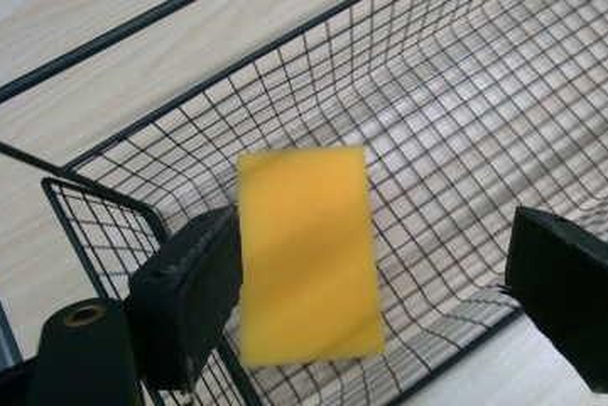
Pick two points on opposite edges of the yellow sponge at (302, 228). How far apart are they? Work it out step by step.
Physical span ≈ 10.4 cm
Edges: (297, 151), (313, 359)
Span in pixels = √((313 - 297)² + (359 - 151)²) = 209 px
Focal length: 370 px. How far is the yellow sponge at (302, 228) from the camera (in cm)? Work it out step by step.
Distance from the camera = focal length · physical span / span in pixels = 370 · 10.4 / 209 = 18.4 cm
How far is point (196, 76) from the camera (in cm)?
24.4
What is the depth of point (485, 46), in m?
0.24
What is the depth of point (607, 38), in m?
0.24
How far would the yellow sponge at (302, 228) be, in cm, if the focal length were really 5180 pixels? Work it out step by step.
Distance from the camera = focal length · physical span / span in pixels = 5180 · 10.4 / 209 = 257.8 cm
